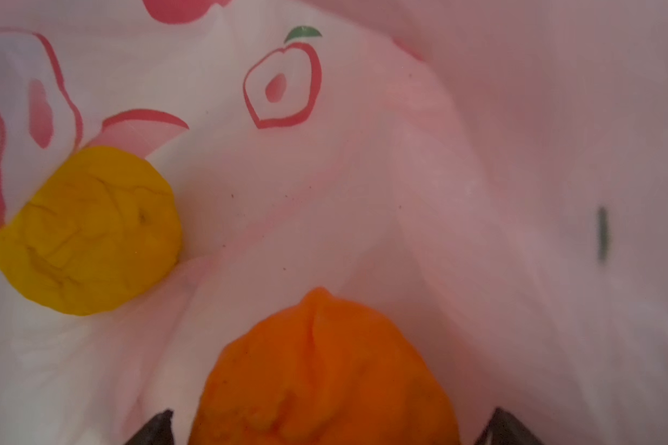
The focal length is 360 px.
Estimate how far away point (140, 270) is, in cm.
15.4
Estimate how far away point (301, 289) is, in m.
0.158
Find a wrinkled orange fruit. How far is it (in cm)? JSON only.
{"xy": [324, 443], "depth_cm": 7.9}
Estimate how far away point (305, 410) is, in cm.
8.1
